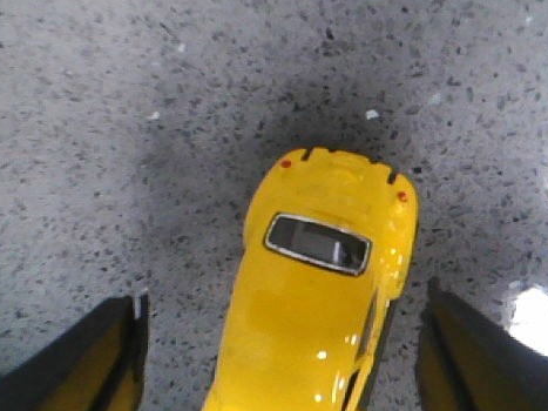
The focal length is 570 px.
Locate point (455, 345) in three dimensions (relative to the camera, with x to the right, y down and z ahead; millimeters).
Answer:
(30, 23, 97)

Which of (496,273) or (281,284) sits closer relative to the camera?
(281,284)

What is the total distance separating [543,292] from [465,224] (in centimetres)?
2.8

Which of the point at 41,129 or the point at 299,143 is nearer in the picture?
the point at 299,143

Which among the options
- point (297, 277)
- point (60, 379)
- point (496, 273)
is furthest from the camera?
point (496, 273)

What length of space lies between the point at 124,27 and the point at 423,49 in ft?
0.313

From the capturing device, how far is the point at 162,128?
0.624ft

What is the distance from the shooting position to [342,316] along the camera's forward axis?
0.452 feet

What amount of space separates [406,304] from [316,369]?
48 millimetres

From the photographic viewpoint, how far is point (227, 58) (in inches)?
7.04

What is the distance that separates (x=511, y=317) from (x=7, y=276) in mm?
179

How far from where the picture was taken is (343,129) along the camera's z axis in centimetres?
17.1

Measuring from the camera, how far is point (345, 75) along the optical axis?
0.552 ft

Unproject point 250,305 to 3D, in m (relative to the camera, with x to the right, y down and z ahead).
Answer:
(-0.006, 0.025, 0.144)

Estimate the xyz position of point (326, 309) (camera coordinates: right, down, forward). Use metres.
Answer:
(0.013, 0.025, 0.138)

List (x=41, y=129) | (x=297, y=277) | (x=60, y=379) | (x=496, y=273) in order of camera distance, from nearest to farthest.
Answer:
(x=60, y=379), (x=297, y=277), (x=496, y=273), (x=41, y=129)

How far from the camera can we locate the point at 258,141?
18.0cm

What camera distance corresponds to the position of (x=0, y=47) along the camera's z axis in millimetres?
205

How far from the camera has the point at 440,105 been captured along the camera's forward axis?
0.161m

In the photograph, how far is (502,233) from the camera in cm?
16.2

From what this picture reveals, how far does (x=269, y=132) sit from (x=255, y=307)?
60 mm

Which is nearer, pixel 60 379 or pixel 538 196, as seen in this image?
pixel 60 379
